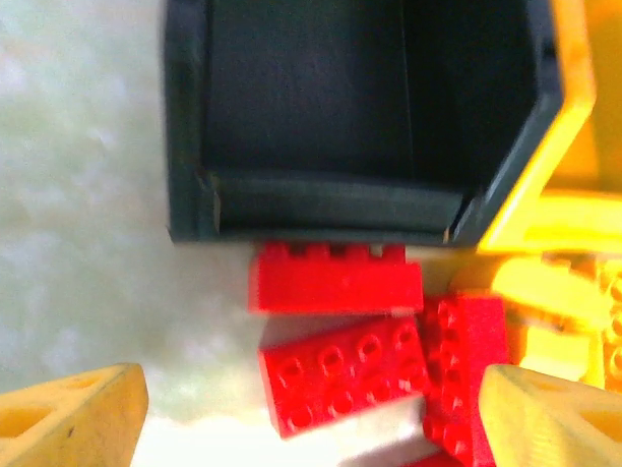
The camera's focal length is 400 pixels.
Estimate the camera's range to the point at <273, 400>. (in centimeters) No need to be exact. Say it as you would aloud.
Fourteen centimetres.
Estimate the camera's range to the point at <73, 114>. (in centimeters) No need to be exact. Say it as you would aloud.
Sixteen centimetres.
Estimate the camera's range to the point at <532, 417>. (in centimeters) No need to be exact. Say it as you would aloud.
Seven centimetres.
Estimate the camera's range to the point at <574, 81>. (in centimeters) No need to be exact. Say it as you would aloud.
Thirteen centimetres.
